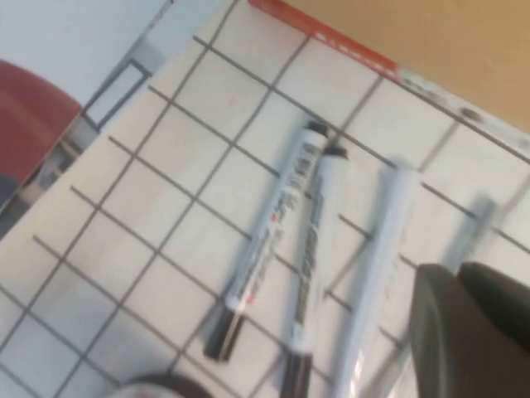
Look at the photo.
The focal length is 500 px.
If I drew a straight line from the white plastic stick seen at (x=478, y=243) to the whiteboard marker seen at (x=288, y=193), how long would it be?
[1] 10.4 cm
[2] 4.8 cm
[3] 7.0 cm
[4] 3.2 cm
1
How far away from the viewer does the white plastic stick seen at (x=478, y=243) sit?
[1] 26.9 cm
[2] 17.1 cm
1
